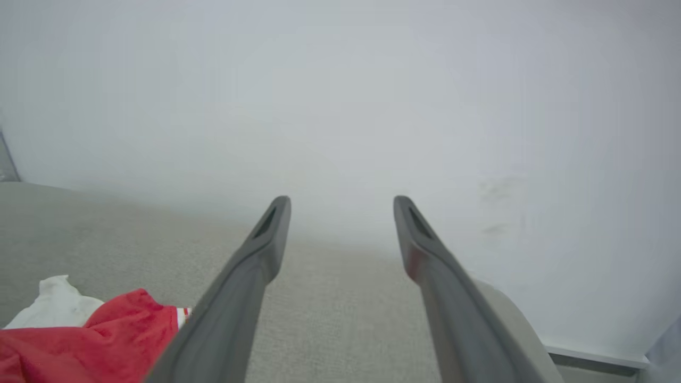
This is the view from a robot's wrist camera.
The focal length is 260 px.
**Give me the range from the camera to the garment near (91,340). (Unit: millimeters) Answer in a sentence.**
The garment near (91,340) lies at roughly 215 mm from the camera.

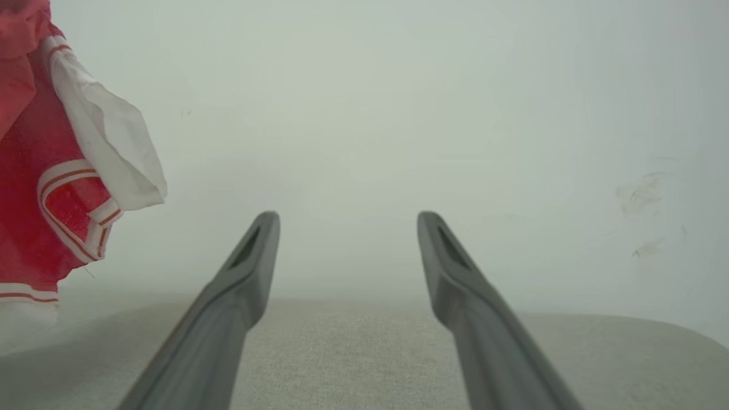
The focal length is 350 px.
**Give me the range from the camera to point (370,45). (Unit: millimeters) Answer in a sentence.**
Point (370,45) lies at roughly 524 mm from the camera.

